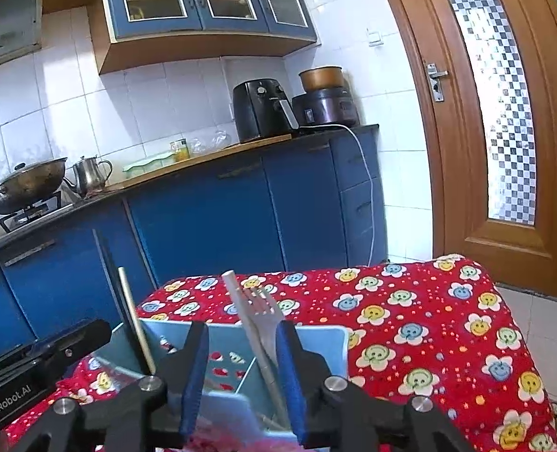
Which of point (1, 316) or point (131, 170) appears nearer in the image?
point (1, 316)

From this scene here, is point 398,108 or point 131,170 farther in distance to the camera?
point 398,108

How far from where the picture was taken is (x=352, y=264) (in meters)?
1.398

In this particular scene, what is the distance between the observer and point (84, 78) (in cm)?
93.7

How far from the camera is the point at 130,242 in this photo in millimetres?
697

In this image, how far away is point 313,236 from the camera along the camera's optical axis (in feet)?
3.860

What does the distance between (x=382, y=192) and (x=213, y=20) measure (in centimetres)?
118.5

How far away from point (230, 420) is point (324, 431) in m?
0.108

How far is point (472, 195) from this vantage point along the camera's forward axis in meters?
1.156

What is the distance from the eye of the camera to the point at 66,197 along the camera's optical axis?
930 mm

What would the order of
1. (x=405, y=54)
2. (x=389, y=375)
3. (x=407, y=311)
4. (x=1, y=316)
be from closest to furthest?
(x=389, y=375), (x=407, y=311), (x=1, y=316), (x=405, y=54)

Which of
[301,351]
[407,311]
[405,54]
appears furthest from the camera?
[405,54]

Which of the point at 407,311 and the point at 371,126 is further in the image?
the point at 371,126

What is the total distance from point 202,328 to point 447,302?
33.0cm

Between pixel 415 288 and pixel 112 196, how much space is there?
0.690 metres

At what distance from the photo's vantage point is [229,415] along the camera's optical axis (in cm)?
14.1

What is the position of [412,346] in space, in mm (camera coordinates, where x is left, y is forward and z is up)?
(-145, 266, -121)

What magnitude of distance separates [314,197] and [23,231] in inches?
39.14

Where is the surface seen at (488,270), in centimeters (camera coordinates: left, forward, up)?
(-105.2, 116.5, -18.5)

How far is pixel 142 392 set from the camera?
0.217 ft

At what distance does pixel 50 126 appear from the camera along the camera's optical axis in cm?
87.1

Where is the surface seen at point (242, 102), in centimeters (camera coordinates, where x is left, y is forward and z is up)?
(14.3, 120.9, 55.2)

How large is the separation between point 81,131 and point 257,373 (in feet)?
4.005
